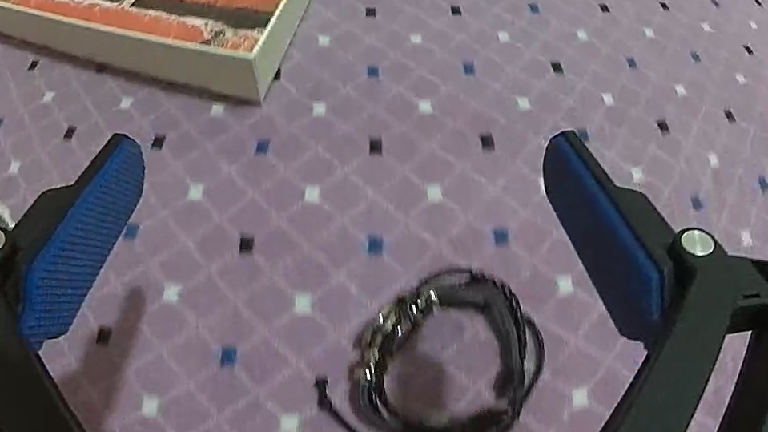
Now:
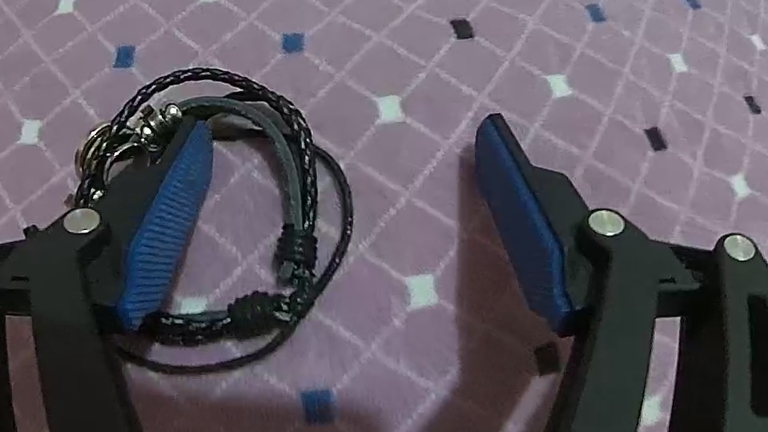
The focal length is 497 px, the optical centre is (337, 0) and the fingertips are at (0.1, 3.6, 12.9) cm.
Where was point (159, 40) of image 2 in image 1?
[402, 234]
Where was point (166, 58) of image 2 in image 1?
[411, 249]
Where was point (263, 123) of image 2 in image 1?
[495, 303]
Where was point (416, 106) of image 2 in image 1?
[581, 281]
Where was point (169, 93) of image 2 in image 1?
[429, 284]
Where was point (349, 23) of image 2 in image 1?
[537, 221]
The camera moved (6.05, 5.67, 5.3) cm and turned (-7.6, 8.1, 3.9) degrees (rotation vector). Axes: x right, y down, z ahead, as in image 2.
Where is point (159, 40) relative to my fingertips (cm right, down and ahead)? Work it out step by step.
In image 1: (402, 234)
Lens distortion: too large to triangulate
Estimated depth ≈ 14.9 cm
Right of the camera ≈ -5.6 cm
Down from the camera ≈ 1.3 cm
Offset = (right, down, depth) − fingertips = (-5.6, 1.3, 14.9) − (0.1, 3.6, 12.9) = (-5.7, -2.3, 2.0) cm
Is that point where the fingertips would close? no
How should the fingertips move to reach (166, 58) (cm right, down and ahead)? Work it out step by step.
In image 1: (411, 249)
Lens distortion: too large to triangulate
Estimated depth ≈ 14.4 cm
Right of the camera ≈ -5.2 cm
Down from the camera ≈ 1.8 cm
Offset = (right, down, depth) − fingertips = (-5.2, 1.8, 14.4) − (0.1, 3.6, 12.9) = (-5.3, -1.8, 1.5) cm
Is that point where the fingertips would close? no
